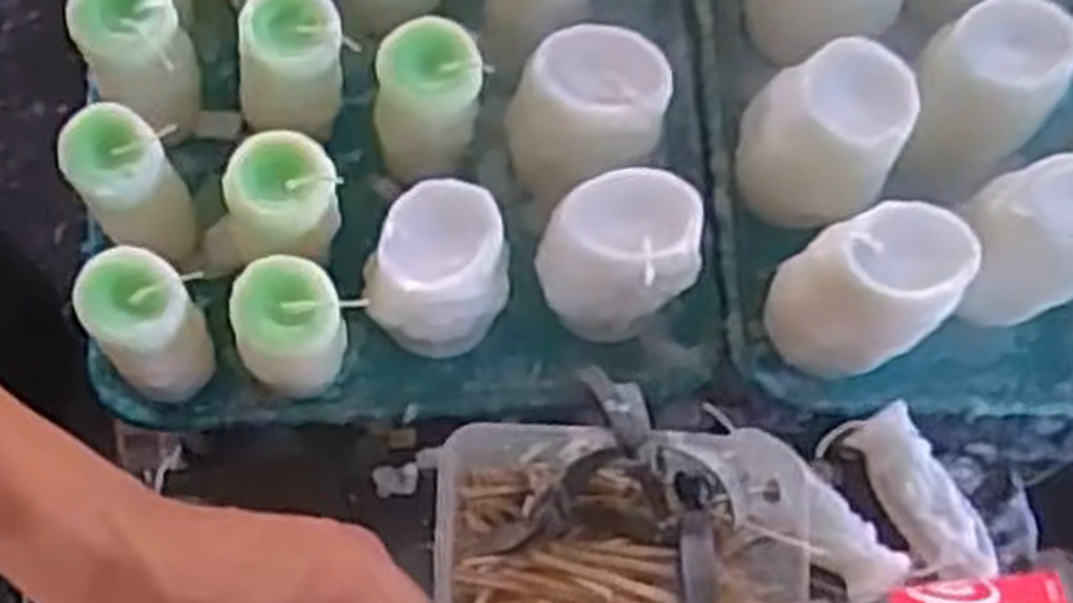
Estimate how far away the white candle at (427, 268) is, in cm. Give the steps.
Endpoints: (436, 179), (436, 359)
Actual size ~ 9.5 cm
Size in the image = 359 - 179 = 180 px
Focal length ~ 1230 px
Depth = focal length * actual size / size in the image = 1230 * 9.5 / 180 = 64.9 cm
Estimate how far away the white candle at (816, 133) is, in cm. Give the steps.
Endpoints: (827, 44), (827, 225)
Actual size ~ 9.8 cm
Size in the image = 225 - 44 = 181 px
Depth = focal length * actual size / size in the image = 1230 * 9.8 / 181 = 66.6 cm
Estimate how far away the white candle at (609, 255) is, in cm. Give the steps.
Endpoints: (619, 169), (619, 342)
Actual size ~ 9.2 cm
Size in the image = 342 - 169 = 173 px
Depth = focal length * actual size / size in the image = 1230 * 9.2 / 173 = 65.4 cm
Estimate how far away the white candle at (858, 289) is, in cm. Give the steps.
Endpoints: (782, 363), (959, 215)
Actual size ~ 12.0 cm
Size in the image = sqrt((959 - 782)**2 + (363 - 215)**2) = 231 px
Depth = focal length * actual size / size in the image = 1230 * 12.0 / 231 = 63.9 cm
